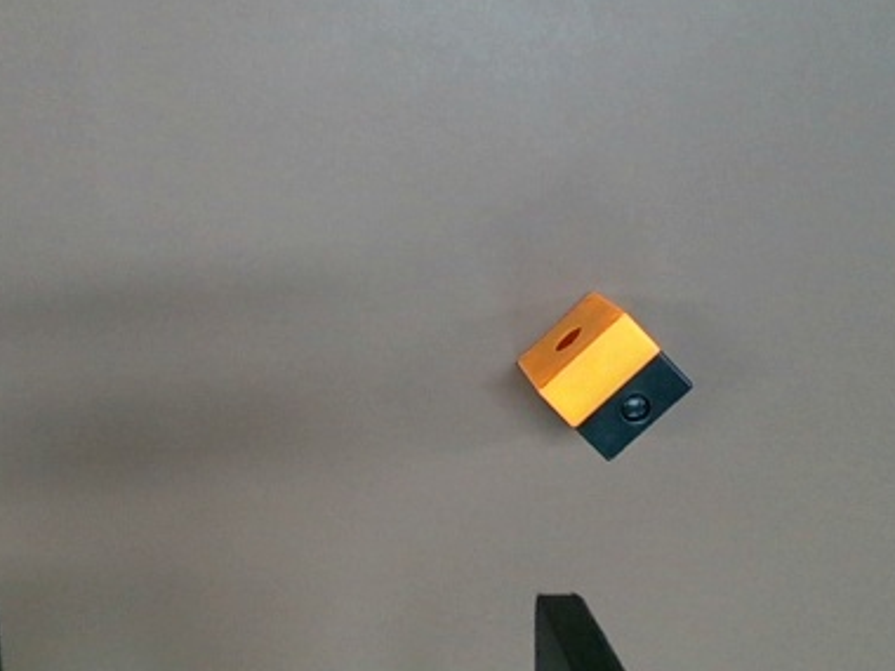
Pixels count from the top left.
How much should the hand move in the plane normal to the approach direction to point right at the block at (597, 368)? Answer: It's 17.5 centimetres right and 3.8 centimetres down in the gripper's frame.
